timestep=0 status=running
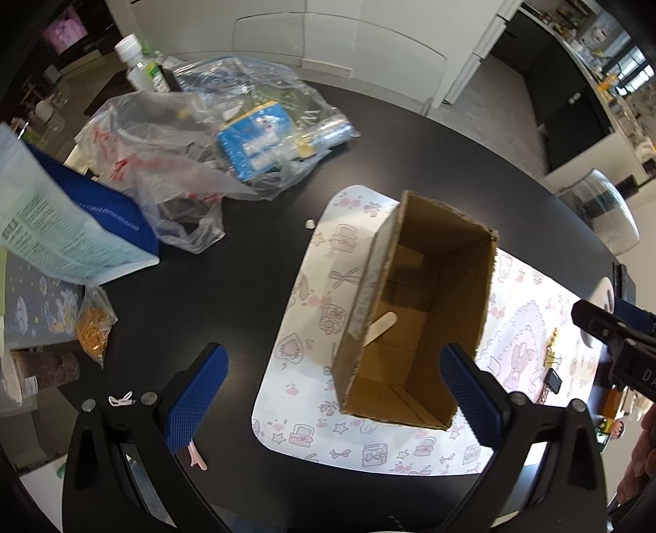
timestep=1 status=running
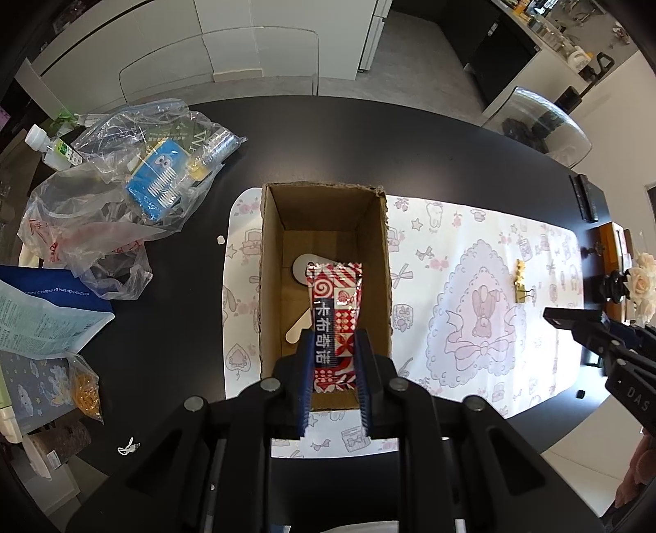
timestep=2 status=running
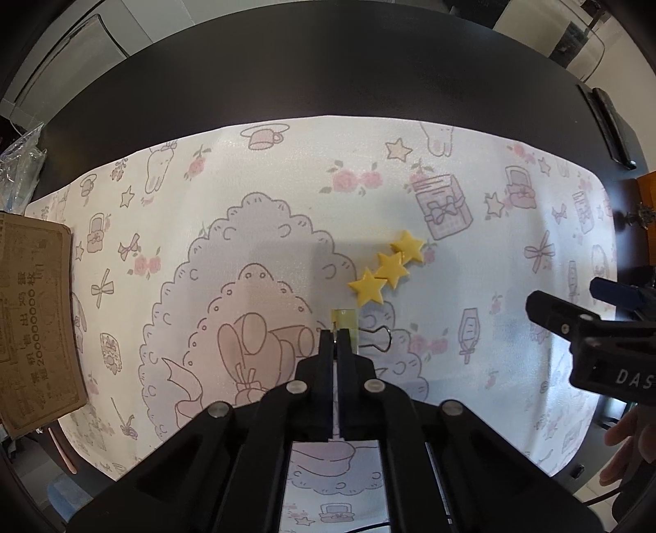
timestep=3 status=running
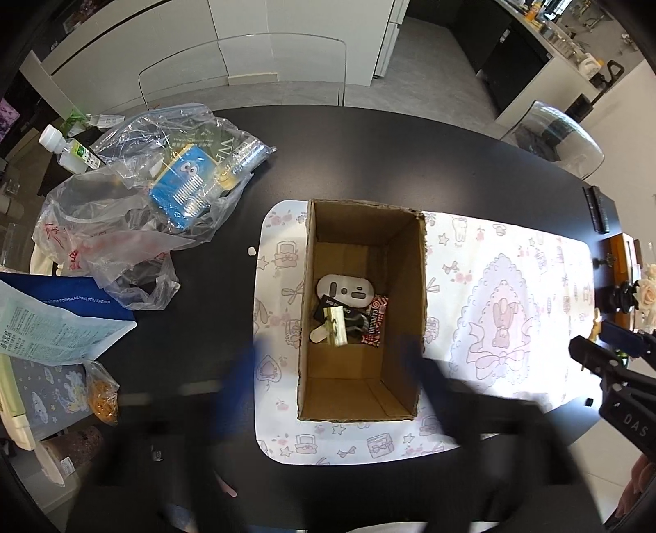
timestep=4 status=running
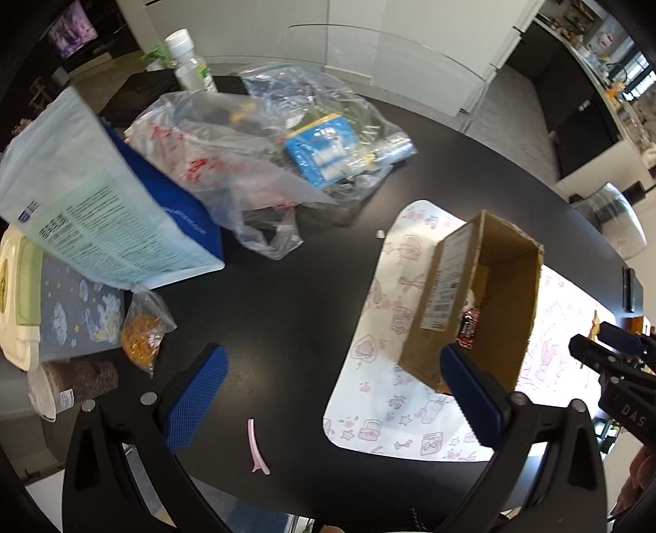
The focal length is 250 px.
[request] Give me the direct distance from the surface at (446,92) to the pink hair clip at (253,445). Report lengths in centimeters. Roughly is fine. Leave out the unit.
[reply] 178
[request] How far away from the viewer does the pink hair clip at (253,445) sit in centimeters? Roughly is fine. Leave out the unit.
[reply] 30
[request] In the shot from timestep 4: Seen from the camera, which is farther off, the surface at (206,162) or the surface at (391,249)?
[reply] surface at (391,249)
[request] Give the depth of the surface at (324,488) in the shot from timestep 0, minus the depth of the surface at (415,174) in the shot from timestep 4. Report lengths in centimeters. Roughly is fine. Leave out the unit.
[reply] -11
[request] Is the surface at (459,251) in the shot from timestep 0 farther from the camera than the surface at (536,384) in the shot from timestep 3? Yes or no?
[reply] No.
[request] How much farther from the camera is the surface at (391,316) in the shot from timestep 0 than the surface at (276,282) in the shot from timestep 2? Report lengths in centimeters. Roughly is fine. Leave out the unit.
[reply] 14
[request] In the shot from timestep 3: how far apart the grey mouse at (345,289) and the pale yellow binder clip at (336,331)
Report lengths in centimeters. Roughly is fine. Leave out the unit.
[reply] 6
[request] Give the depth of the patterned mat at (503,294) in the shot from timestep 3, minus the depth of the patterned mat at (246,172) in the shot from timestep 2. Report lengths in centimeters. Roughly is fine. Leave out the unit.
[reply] 19
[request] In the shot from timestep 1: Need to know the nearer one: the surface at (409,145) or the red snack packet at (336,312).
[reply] red snack packet at (336,312)
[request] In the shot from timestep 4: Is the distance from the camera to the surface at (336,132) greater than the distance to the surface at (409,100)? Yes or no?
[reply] No.
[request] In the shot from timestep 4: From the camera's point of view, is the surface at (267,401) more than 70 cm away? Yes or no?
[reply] No.
